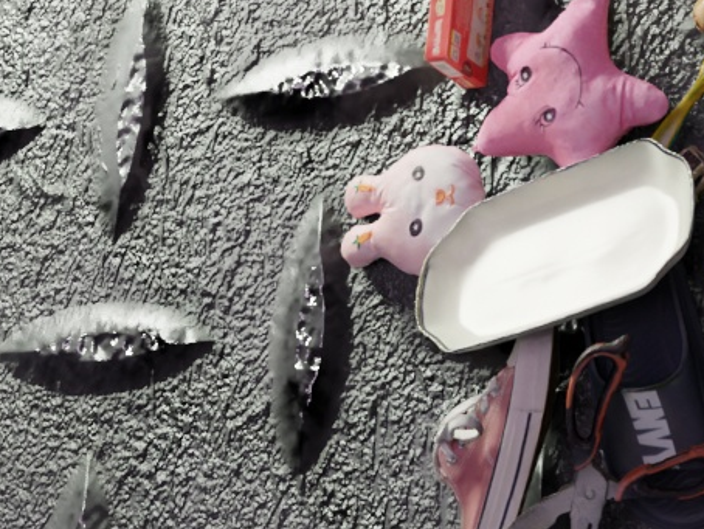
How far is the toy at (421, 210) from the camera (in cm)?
129.2
